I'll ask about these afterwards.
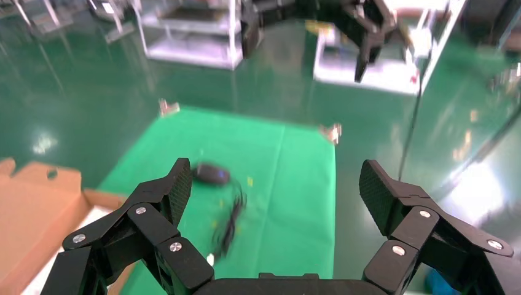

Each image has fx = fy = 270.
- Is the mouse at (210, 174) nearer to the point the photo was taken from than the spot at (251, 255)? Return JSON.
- {"value": false}
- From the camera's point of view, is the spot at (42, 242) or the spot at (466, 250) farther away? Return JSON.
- {"value": "spot at (42, 242)"}
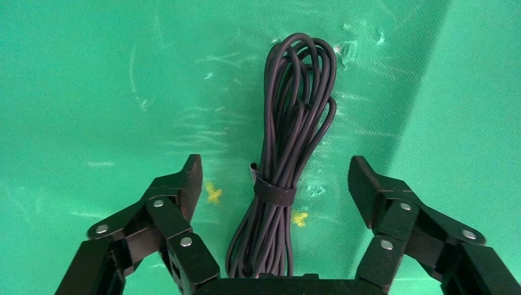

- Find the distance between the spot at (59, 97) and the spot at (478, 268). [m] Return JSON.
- {"value_m": 0.240}
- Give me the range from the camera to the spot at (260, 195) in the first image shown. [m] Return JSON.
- {"value_m": 0.645}
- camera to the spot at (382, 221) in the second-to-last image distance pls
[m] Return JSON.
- {"value_m": 0.131}
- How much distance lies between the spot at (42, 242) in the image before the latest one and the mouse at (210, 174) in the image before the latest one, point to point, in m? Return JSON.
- {"value_m": 0.349}
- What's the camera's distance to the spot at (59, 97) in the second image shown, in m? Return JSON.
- {"value_m": 0.182}
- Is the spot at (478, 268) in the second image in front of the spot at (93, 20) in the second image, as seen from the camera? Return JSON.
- {"value": true}
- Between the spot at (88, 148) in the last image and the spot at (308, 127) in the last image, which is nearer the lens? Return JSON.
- {"value": "spot at (308, 127) in the last image"}
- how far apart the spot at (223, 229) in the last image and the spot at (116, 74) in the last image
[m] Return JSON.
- {"value_m": 0.130}
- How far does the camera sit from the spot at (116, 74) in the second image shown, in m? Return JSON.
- {"value_m": 0.177}
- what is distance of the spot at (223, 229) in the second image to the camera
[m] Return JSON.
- {"value_m": 0.195}
